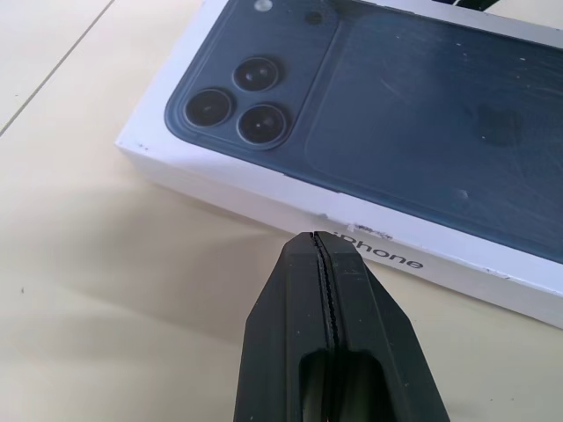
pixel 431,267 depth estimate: 10.0 centimetres
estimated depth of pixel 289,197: 9.9 centimetres
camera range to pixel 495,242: 9.2 centimetres
